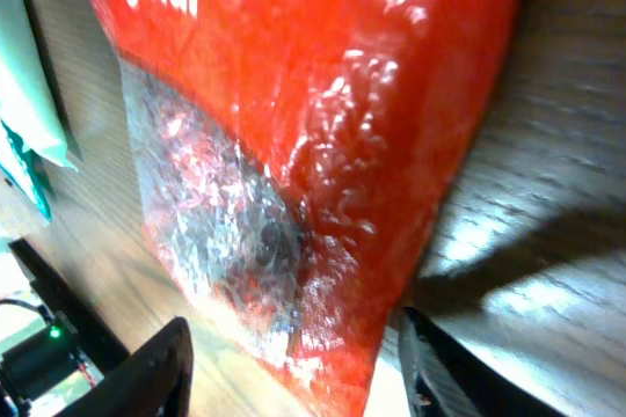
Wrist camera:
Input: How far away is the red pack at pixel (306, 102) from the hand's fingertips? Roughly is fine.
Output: 2 inches.
